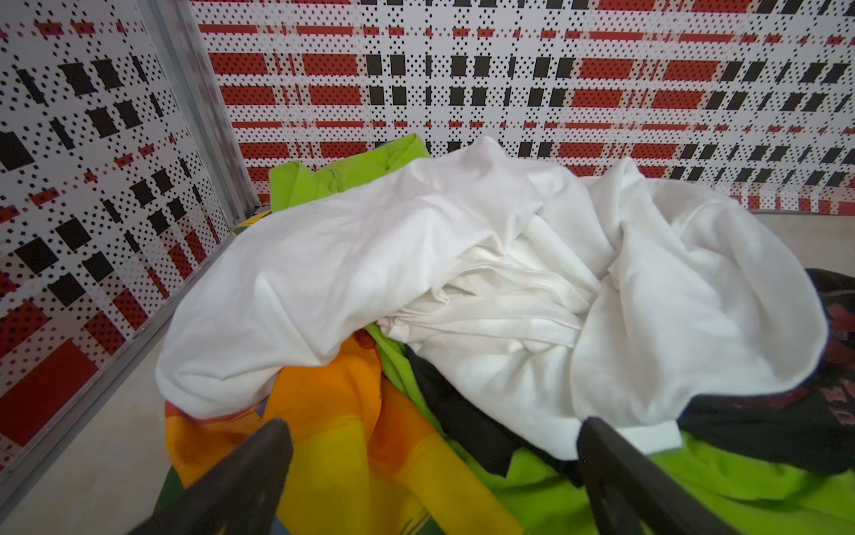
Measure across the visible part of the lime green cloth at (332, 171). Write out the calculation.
Physical size ≈ 16.6 cm
Opposite edges: (270, 190), (423, 144)
Size in pixels = √((423 - 270)² + (190 - 144)²) = 160 px
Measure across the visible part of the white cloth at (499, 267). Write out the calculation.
Physical size ≈ 15.8 cm
Opposite edges: (484, 411), (512, 158)
Size in pixels = √((512 - 484)² + (411 - 158)²) = 255 px
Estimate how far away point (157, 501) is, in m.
0.167
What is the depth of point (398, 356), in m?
0.193
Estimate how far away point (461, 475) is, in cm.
13.8
